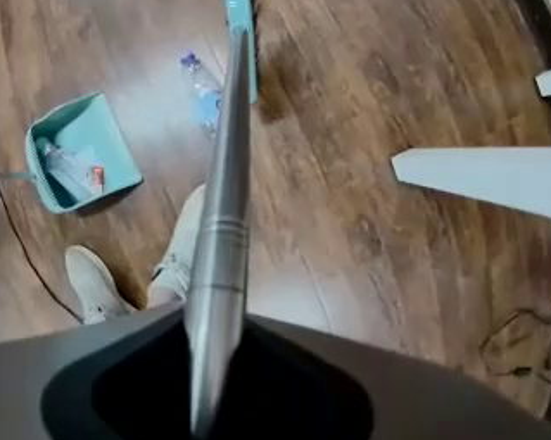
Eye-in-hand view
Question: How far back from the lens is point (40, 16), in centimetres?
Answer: 39.6 centimetres

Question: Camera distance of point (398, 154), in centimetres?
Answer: 52.9 centimetres

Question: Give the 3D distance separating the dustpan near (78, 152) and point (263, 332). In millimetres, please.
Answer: 658 millimetres

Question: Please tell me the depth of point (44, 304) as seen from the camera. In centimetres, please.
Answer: 62.3 centimetres

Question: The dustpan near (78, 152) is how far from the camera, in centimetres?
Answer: 50.6 centimetres

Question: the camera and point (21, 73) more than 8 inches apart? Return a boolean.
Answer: true

